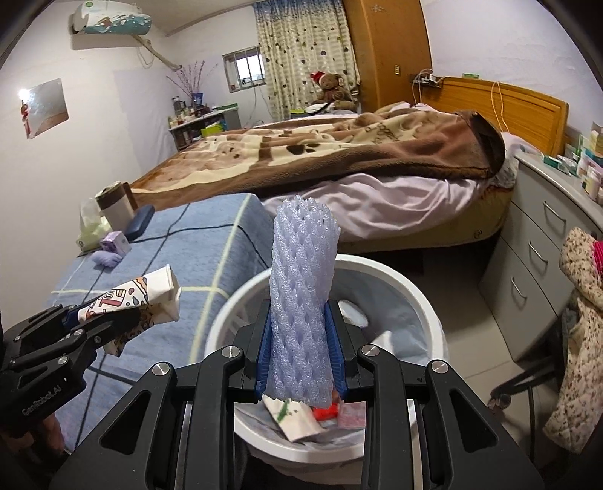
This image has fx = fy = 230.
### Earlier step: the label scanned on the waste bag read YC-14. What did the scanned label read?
YC-14

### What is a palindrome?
A palindrome is a word or phrase that reads the same forwards and backwards.

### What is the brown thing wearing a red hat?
A teddy bear

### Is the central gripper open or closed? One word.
Closed

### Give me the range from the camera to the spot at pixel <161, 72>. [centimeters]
168.3 cm or so.

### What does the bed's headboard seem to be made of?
The headboard seems to be made of wood.

